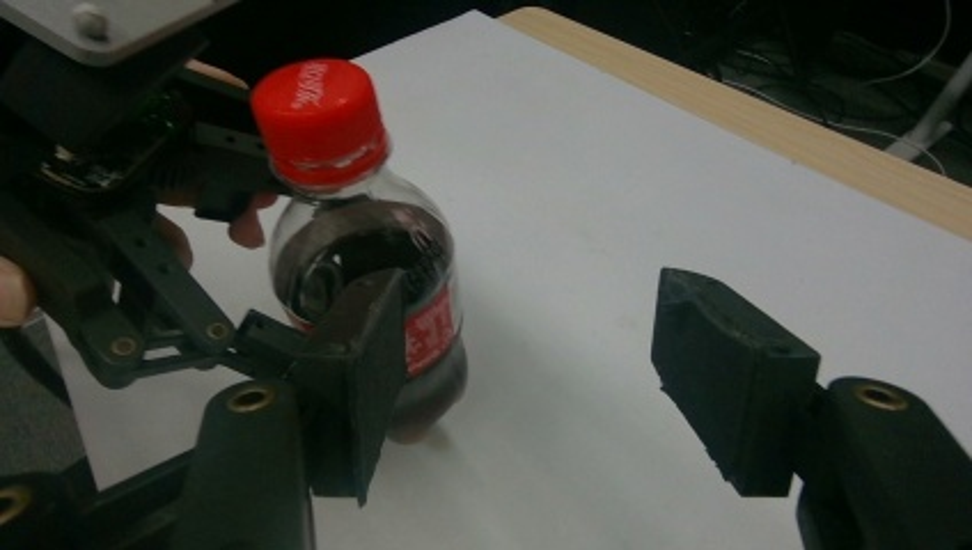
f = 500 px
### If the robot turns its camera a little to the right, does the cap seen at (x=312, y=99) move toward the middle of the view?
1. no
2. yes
1. no

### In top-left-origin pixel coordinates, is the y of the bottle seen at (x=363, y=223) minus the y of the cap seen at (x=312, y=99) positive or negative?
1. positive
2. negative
1. positive

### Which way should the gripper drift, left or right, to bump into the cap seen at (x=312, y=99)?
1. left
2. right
1. left

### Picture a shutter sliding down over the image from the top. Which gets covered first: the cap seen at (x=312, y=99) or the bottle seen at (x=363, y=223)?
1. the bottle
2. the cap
2. the cap

